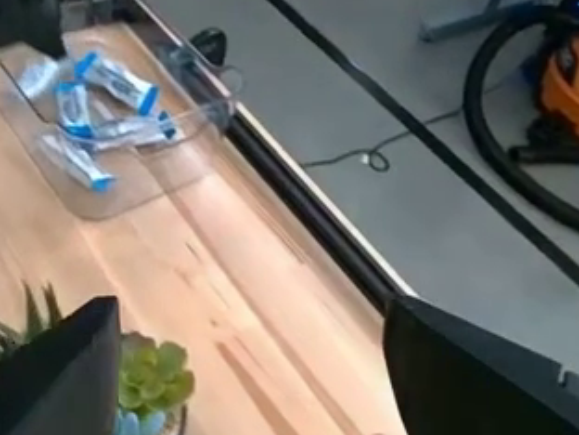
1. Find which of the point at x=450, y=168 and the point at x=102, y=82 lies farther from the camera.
The point at x=450, y=168.
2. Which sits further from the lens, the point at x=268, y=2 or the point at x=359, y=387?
The point at x=268, y=2.
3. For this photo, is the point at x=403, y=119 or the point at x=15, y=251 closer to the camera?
The point at x=15, y=251.
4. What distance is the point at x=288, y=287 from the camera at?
Roughly 512 mm.
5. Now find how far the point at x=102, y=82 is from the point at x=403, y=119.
Roughly 1741 mm.
